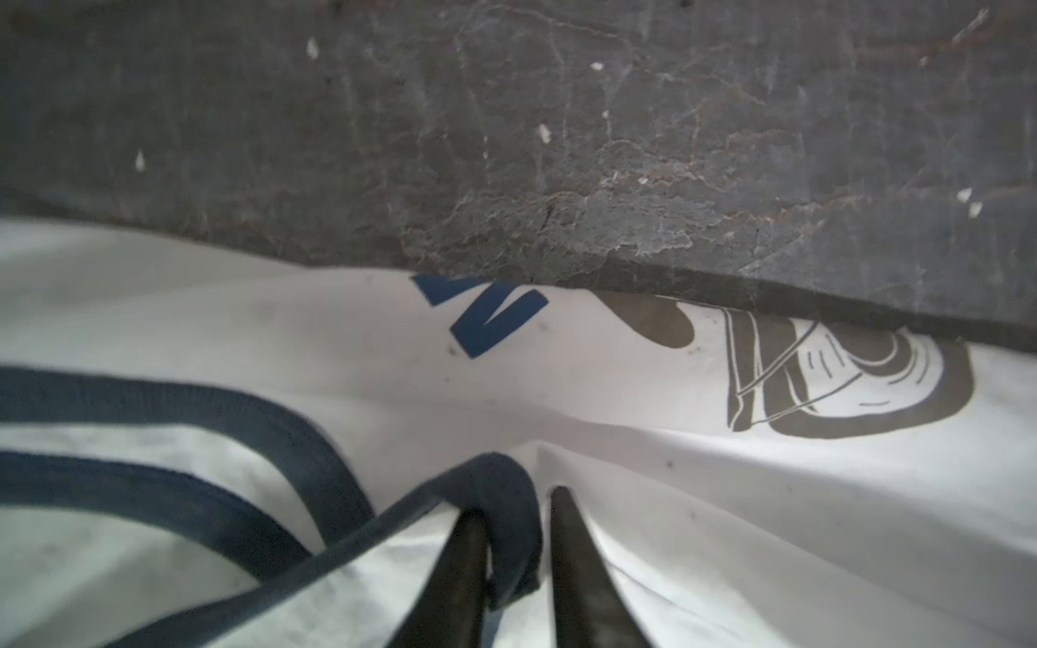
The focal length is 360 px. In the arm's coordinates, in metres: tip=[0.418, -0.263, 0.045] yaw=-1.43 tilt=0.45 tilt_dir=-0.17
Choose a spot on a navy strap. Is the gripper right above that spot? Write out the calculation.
Navy strap: pixel (487, 484)
Going straight down, the gripper lands at: (517, 520)
Offset right in the image ≈ -0.008 m
Offset up in the image ≈ 0.011 m
Image right, in the arm's axes = (cos(yaw), sin(yaw)) = (cos(-1.43), sin(-1.43)) = (0.140, -0.990)
Image up, in the arm's axes = (-sin(yaw), cos(yaw)) = (0.990, 0.140)
Move = offset right · image right + offset up · image up = -0.008 · (0.140, -0.990) + 0.011 · (0.990, 0.140) = (0.010, 0.009) m
Goal = tip + move = (0.418, -0.263) + (0.010, 0.009) = (0.428, -0.254) m
Distance to move = √(0.010² + 0.009²) = 0.013 m
Lined up (within 0.02 m)? 0.013 < 0.02, so yes
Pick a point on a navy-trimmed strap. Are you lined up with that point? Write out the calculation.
Navy-trimmed strap: pixel (163, 498)
Going straight down, the gripper lands at: (517, 520)
Offset right in the image ≈ -0.098 m
Offset up in the image ≈ 0.003 m
Image right, in the arm's axes = (cos(yaw), sin(yaw)) = (cos(-1.43), sin(-1.43)) = (0.140, -0.990)
Image up, in the arm's axes = (-sin(yaw), cos(yaw)) = (0.990, 0.140)
Move = offset right · image right + offset up · image up = -0.098 · (0.140, -0.990) + 0.003 · (0.990, 0.140) = (-0.011, 0.097) m
Goal = tip + move = (0.418, -0.263) + (-0.011, 0.097) = (0.407, -0.166) m
Distance to move = √((-0.011)² + 0.097²) = 0.098 m
Lined up (within 0.02 m)? 0.098 ≥ 0.02, so no
